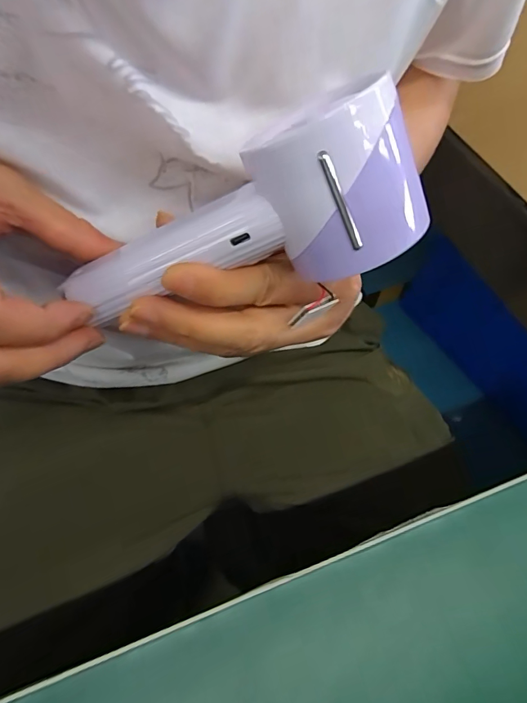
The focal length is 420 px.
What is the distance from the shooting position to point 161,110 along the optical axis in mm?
189

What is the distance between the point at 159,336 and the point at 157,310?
2.0 centimetres

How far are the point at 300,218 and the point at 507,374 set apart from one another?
95.6 centimetres

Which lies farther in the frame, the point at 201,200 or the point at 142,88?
the point at 201,200

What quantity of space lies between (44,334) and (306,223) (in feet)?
0.383

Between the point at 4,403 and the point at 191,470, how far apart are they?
0.164 meters

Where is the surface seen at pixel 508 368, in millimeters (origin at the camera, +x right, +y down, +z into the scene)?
(552, 37, 947)

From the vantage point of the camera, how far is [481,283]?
3.300 ft

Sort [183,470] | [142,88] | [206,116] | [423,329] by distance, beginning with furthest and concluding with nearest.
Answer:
[423,329] → [183,470] → [206,116] → [142,88]

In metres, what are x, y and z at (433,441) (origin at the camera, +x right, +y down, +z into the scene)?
(0.155, 0.082, 0.383)

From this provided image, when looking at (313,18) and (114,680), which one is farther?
(313,18)

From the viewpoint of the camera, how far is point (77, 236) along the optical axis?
0.214m

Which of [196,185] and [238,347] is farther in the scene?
[196,185]

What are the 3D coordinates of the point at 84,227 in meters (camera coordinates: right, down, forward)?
(-0.092, -0.064, 0.216)

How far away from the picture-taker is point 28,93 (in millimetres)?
187

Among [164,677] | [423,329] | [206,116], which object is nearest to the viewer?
[164,677]

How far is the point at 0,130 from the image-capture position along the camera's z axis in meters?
0.191

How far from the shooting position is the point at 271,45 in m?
0.192

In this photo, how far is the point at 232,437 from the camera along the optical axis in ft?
1.258

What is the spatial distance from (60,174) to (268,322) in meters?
0.131

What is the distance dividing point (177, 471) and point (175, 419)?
1.72 inches

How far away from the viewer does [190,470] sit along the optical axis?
13.96 inches

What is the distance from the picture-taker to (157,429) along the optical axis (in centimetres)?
35.8
